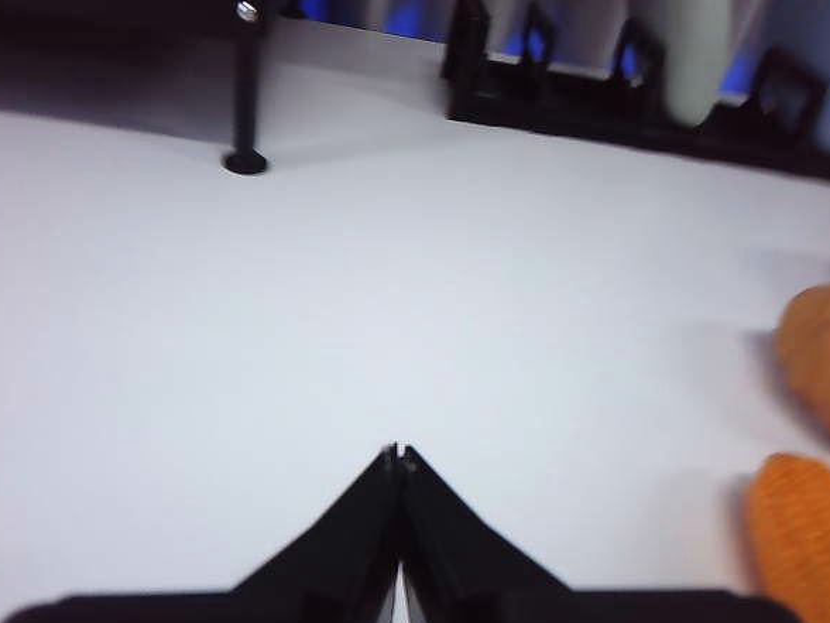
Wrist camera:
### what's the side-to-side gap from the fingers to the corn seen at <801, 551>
right by 13.2 centimeters

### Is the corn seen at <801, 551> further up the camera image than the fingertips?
no

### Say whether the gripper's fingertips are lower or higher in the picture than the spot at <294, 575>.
higher

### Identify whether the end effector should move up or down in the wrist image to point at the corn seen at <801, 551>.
down

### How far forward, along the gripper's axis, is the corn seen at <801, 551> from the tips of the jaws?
5.8 centimeters

